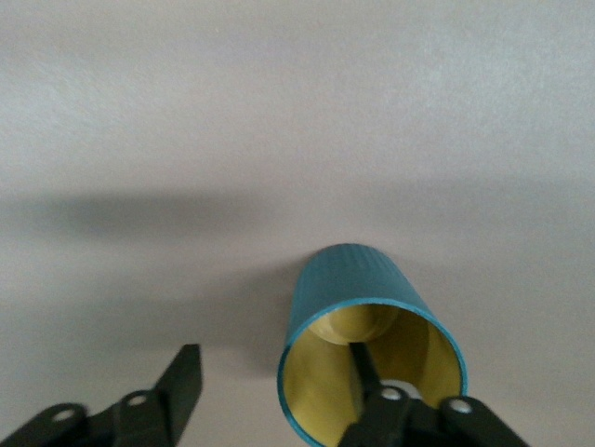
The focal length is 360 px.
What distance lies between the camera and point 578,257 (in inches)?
9.35

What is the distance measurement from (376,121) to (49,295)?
254 mm

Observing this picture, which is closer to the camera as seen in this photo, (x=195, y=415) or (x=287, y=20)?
(x=287, y=20)

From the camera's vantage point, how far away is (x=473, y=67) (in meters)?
0.214

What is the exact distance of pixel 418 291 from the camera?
24.1 cm

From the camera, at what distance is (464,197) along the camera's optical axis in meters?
0.232

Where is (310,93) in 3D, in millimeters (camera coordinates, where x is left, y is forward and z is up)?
(-7, 219, 80)

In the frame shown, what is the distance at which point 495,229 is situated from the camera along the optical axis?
0.235 meters

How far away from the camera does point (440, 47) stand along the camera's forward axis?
0.211 meters

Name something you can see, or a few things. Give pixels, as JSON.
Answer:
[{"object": "dark teal ribbed cup", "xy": [358, 304]}]

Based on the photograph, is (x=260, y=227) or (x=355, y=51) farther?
(x=260, y=227)

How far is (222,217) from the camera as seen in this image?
0.774 ft

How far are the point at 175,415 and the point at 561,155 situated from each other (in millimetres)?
255

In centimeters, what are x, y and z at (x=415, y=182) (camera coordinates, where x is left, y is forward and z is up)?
(-7.3, 22.8, 2.7)

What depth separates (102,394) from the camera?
0.271 metres

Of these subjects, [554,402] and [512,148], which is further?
[554,402]

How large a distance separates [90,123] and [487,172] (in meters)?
0.253
